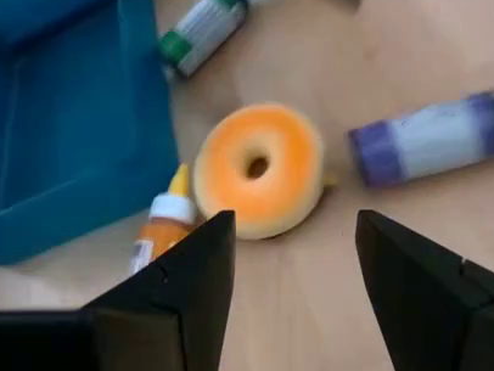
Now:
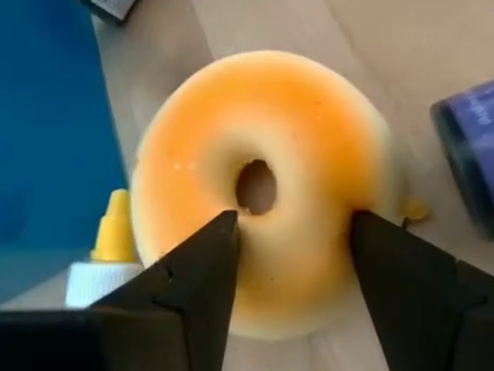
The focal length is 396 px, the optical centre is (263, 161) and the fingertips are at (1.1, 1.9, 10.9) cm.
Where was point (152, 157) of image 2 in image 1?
[209, 150]
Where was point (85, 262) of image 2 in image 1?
[164, 194]
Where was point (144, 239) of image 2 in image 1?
[199, 188]
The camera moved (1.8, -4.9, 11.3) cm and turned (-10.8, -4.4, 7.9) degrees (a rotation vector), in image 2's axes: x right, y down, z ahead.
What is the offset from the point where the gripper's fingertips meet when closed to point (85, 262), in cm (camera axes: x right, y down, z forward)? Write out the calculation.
In image 1: (164, 194)
Lens distortion: small
Without the rotation = (164, 194) rotated by (10.8, 4.4, -7.9) degrees = (196, 130)
Shift in y = 130 − 262 = -132 px
Pixels from centre = 130 − 161 = -31 px
Depth = (focal length × move down − pixels from centre × move ahead) / shift = (396 × (-4.9) − (-31) × 11.3) / (-132) = (-1940.4 − (-350.3)) / (-132) = -1590.1 / (-132) = 12.0 cm
Right of the camera = (x − centre x) × depth / focal length = (85 − 263) × 12.0 / 396 = -5.4 cm
Down from the camera = (y − centre y) × depth / focal length = (262 − 161) × 12.0 / 396 = 3.1 cm
Offset = (right, down, depth) − fingertips = (-5.4, 3.1, 12.0) − (1.1, 1.9, 10.9) = (-6.5, 1.2, 1.1) cm
Between the fingers? no
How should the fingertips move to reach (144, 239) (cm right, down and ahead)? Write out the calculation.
In image 1: (199, 188)
Lens distortion: small
Without the rotation = (199, 188) rotated by (10.8, 4.4, -7.9) degrees = (229, 120)
Shift in y = 120 − 239 = -119 px
Pixels from centre = 120 − 161 = -41 px
Depth = (focal length × move down − pixels from centre × move ahead) / shift = (396 × (-4.9) − (-41) × 11.3) / (-119) = (-1940.4 − (-463.3)) / (-119) = -1477.1 / (-119) = 12.4 cm
Right of the camera = (x − centre x) × depth / focal length = (144 − 263) × 12.4 / 396 = -3.7 cm
Down from the camera = (y − centre y) × depth / focal length = (239 − 161) × 12.4 / 396 = 2.4 cm
Offset = (right, down, depth) − fingertips = (-3.7, 2.4, 12.4) − (1.1, 1.9, 10.9) = (-4.8, 0.5, 1.5) cm
Between the fingers? maybe
